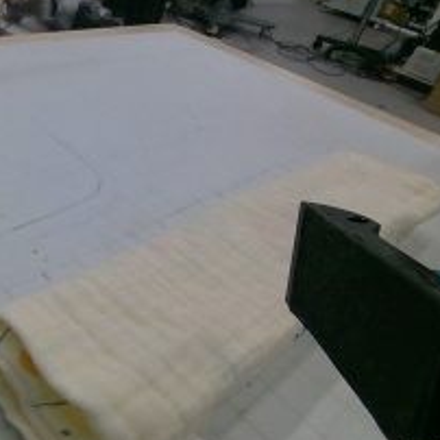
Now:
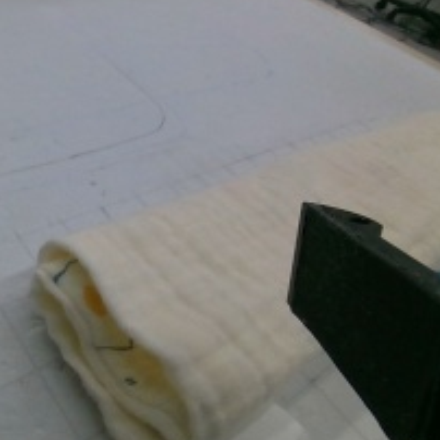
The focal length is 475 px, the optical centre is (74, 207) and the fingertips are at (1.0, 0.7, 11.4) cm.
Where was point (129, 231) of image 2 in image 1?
[59, 296]
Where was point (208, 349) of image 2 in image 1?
[126, 395]
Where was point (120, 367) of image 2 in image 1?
[56, 420]
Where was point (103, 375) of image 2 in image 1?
[41, 430]
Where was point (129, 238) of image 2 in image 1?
[59, 302]
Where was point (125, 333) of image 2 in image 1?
[55, 389]
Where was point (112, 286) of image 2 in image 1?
[41, 348]
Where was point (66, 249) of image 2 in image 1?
[1, 319]
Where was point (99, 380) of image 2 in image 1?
[38, 435]
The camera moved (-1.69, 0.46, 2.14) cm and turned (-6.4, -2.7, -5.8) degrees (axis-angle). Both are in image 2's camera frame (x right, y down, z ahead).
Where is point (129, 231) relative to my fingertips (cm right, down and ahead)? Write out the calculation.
In image 1: (59, 296)
Lens distortion: small
Without the rotation = (59, 296) rotated by (6.4, 2.7, 5.8) degrees = (75, 241)
Parallax in x = 75 - 129 = -54 px
Pixels from centre = 75 - 74 = 1 px
Depth = (focal length * move right - pixels from centre * move ahead) / parallax = (475 * (-1.69) - 1 * 2.14) / (-54) = (-802.75 - 2.14) / (-54) = -804.89 / (-54) = 14.9 cm
Right of the camera = (x - centre x) * depth / focal length = (129 - 74) * 14.9 / 475 = 1.7 cm
Down from the camera = (y - centre y) * depth / focal length = (231 - 207) * 14.9 / 475 = 0.8 cm
Offset = (right, down, depth) - fingertips = (1.7, 0.8, 14.9) - (1.0, 0.7, 11.4) = (0.7, 0.1, 3.5) cm
Between the fingers? no
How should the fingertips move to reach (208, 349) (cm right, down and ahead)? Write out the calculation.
In image 1: (126, 395)
Lens distortion: small
Without the rotation = (126, 395) rotated by (6.4, 2.7, 5.8) degrees = (130, 342)
Parallax in x = 130 - 208 = -78 px
Pixels from centre = 130 - 74 = 56 px
Depth = (focal length * move right - pixels from centre * move ahead) / parallax = (475 * (-1.69) - 56 * 2.14) / (-78) = (-802.75 - 119.84) / (-78) = -922.59 / (-78) = 11.8 cm
Right of the camera = (x - centre x) * depth / focal length = (208 - 74) * 11.8 / 475 = 3.3 cm
Down from the camera = (y - centre y) * depth / focal length = (349 - 207) * 11.8 / 475 = 3.5 cm
Offset = (right, down, depth) - fingertips = (3.3, 3.5, 11.8) - (1.0, 0.7, 11.4) = (2.3, 2.8, 0.4) cm
Between the fingers? no
